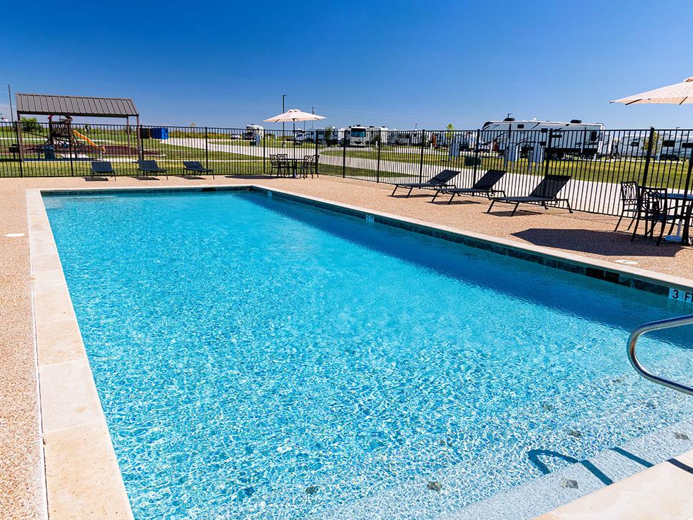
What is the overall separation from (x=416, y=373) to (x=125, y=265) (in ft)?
15.9

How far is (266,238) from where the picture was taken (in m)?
8.99

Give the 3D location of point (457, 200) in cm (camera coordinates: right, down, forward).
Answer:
(287, -153, 1257)

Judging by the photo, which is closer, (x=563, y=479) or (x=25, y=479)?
(x=25, y=479)

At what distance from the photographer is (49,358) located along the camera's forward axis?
3.19 meters

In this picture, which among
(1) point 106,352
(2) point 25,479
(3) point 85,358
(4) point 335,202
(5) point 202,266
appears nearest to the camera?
(2) point 25,479

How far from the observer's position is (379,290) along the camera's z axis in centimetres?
613

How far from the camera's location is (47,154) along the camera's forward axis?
74.6 feet

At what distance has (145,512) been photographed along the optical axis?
2430mm

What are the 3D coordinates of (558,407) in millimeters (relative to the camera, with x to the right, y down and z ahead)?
(1505, 1040, 3448)

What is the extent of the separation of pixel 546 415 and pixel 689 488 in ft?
3.96

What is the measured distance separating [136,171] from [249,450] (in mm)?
17147

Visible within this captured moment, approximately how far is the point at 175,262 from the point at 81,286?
1450 mm

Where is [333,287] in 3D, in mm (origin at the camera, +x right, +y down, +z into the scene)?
(-171, 357, 6210)

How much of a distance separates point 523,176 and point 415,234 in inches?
515

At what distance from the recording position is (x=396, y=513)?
7.98 ft

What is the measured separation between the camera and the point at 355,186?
15429 millimetres

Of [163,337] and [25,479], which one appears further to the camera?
[163,337]

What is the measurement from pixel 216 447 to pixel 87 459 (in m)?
0.85

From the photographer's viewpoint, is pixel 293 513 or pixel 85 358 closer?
pixel 293 513

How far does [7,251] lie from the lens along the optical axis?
6.08 meters

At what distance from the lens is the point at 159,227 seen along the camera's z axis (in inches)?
384

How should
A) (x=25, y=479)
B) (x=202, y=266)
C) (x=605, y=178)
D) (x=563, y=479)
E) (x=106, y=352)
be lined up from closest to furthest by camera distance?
(x=25, y=479)
(x=563, y=479)
(x=106, y=352)
(x=202, y=266)
(x=605, y=178)
